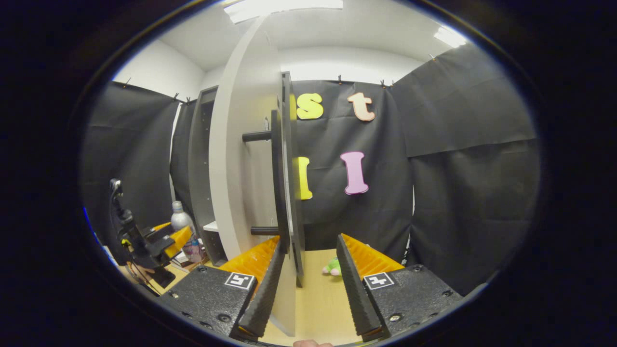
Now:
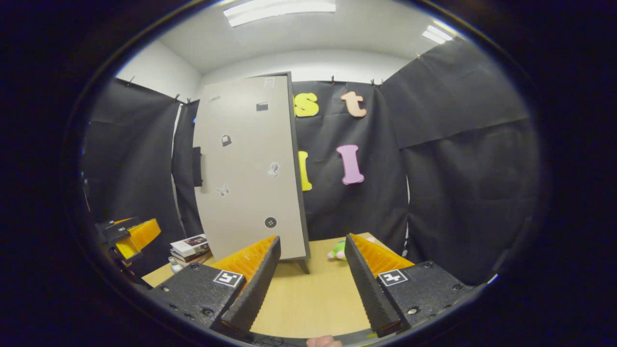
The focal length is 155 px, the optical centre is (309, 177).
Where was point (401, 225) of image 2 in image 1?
[402, 237]
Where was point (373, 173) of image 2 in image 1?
[378, 183]
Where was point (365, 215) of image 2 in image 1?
[366, 226]
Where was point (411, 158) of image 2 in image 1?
[419, 168]
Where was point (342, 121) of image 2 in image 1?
[348, 125]
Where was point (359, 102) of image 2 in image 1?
[368, 104]
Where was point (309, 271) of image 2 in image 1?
[302, 285]
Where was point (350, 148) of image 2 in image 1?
[355, 156]
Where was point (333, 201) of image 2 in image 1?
[334, 211]
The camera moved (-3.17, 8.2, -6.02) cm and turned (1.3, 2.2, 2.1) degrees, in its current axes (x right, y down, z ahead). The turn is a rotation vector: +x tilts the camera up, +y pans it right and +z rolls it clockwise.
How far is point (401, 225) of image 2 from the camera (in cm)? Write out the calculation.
In image 1: (402, 237)
Lens distortion: too large to triangulate
Depth ≈ 103.4 cm
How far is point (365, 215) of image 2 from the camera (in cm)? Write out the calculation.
In image 1: (366, 226)
Lens distortion: too large to triangulate
Depth ≈ 105.8 cm
